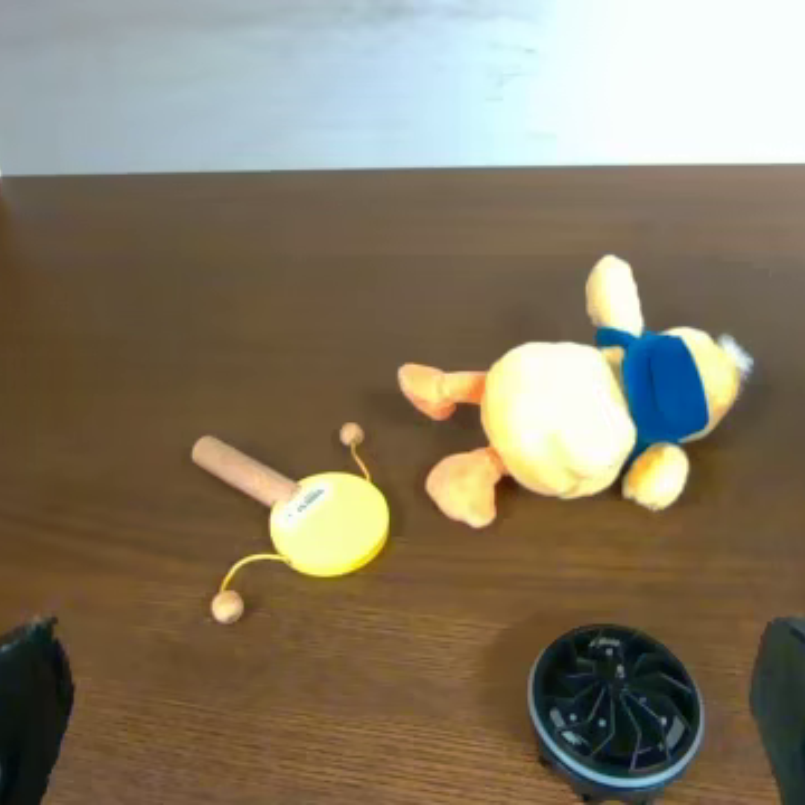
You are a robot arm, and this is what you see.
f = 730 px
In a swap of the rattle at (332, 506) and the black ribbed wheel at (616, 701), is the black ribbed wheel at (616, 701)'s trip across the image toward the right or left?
Left
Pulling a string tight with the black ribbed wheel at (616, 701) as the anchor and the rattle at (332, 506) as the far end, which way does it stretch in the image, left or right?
Left
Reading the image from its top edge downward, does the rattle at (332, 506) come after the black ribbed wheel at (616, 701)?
No
